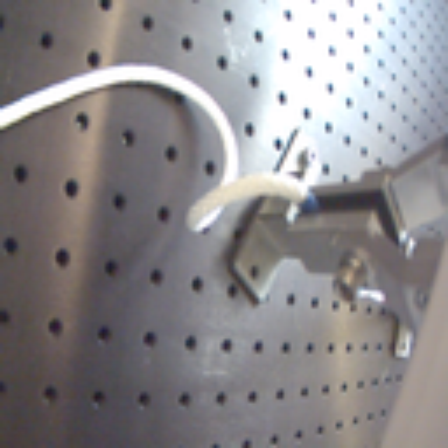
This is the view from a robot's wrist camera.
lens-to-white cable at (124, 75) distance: 0.171 meters
